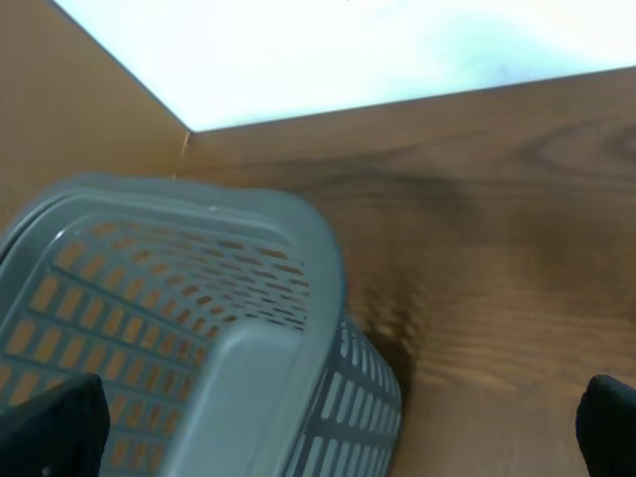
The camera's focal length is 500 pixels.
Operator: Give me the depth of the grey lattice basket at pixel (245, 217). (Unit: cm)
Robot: 28.9 centimeters
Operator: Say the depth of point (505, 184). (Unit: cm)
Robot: 52.5 centimeters
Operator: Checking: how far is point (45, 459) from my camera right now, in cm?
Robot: 8.3 centimeters
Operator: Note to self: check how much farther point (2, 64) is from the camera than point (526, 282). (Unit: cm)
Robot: 8.9 centimeters
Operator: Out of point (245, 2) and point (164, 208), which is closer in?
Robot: point (164, 208)
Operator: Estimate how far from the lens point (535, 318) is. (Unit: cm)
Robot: 45.3 centimeters
